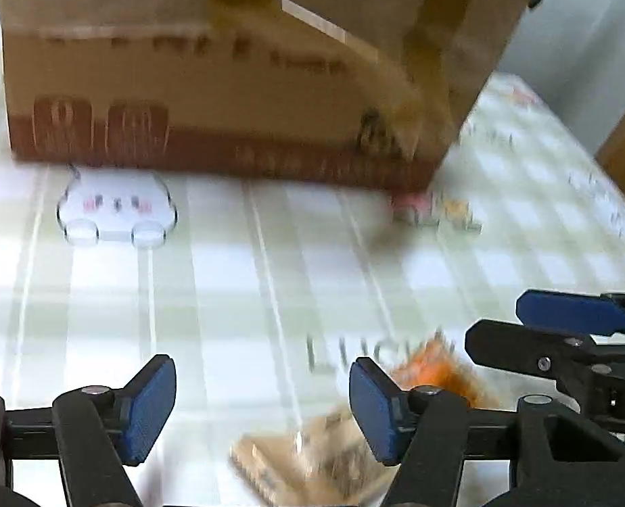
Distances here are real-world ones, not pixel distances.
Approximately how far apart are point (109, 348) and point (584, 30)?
1.26m

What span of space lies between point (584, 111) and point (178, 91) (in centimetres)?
117.9

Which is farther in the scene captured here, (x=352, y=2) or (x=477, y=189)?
(x=477, y=189)

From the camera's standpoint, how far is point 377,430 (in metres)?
0.11

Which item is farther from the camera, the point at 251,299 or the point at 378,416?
the point at 251,299

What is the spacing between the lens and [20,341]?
0.20 m

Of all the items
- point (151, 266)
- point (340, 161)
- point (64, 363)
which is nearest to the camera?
point (64, 363)

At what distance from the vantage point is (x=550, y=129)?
0.54 m

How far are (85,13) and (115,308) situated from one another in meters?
0.14

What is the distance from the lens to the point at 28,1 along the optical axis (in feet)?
0.62

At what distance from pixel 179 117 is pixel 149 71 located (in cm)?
3.5

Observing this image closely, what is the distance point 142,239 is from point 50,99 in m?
0.09

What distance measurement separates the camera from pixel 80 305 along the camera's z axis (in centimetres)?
22.1

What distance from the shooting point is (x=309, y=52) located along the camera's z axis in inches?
9.88

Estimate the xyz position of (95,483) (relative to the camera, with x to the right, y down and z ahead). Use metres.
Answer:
(-0.032, 0.035, 0.065)

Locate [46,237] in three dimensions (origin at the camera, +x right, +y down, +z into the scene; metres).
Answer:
(-0.138, -0.008, 0.237)

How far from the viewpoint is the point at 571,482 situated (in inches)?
2.55

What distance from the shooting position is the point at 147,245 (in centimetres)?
25.6

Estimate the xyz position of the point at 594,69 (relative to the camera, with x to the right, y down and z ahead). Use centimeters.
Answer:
(70.6, -44.5, 104.9)

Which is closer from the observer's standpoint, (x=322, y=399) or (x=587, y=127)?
(x=322, y=399)

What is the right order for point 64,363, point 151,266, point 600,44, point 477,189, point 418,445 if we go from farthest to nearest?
point 600,44 > point 477,189 > point 151,266 > point 64,363 > point 418,445

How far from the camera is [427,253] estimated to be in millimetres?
319

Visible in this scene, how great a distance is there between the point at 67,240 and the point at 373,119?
0.608 ft
